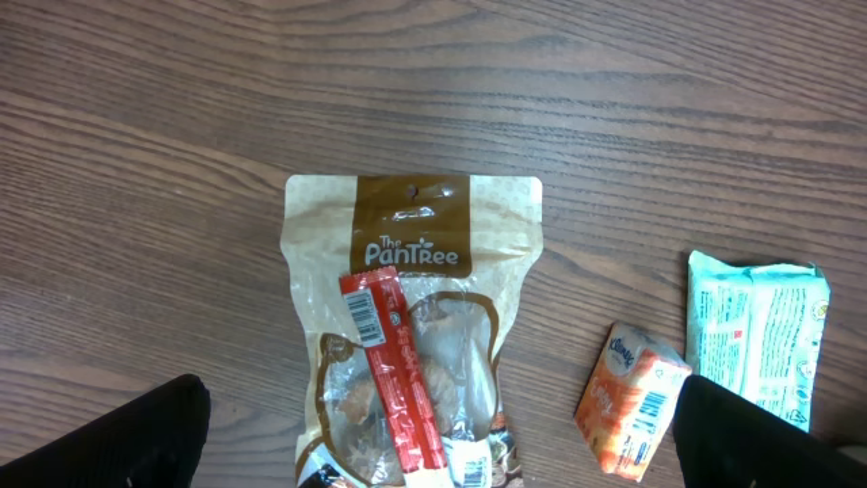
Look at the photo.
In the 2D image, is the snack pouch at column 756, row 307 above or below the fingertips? Above.
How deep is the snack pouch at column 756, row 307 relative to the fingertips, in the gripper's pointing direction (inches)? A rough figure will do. 6 inches.
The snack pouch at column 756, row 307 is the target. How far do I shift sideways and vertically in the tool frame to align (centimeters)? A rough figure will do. Right by 19 centimeters and down by 7 centimeters.
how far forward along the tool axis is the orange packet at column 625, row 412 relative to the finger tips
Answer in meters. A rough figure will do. 0.11 meters.
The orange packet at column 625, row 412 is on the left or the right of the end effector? Right.
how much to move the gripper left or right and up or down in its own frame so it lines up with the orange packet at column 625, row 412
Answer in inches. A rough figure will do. Right by 4 inches and down by 5 inches.
